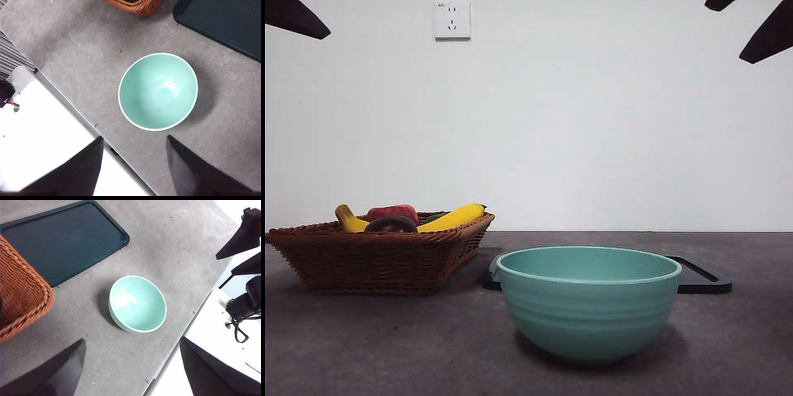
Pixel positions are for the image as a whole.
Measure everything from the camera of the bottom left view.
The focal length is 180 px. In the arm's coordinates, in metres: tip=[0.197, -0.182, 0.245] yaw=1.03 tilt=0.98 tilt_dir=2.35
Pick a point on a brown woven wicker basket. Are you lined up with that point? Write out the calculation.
Brown woven wicker basket: pixel (20, 290)
Where the gripper would land, going straight down: (86, 389)
Offset right in the image ≈ -0.131 m
Offset up in the image ≈ 0.136 m
Image right, in the arm's axes = (cos(yaw), sin(yaw)) = (cos(1.03), sin(1.03)) = (0.515, 0.857)
Image up, in the arm's axes = (-sin(yaw), cos(yaw)) = (-0.857, 0.515)
Move = offset right × image right + offset up × image up = -0.131 × (0.515, 0.857) + 0.136 × (-0.857, 0.515) = (-0.184, -0.042) m
New position = tip + move = (0.197, -0.182) + (-0.184, -0.042) = (0.013, -0.224) m
Distance to move = √((-0.184)² + (-0.042)²) = 0.189 m
Lined up (within 0.02 m)? 0.189 ≥ 0.02, so no
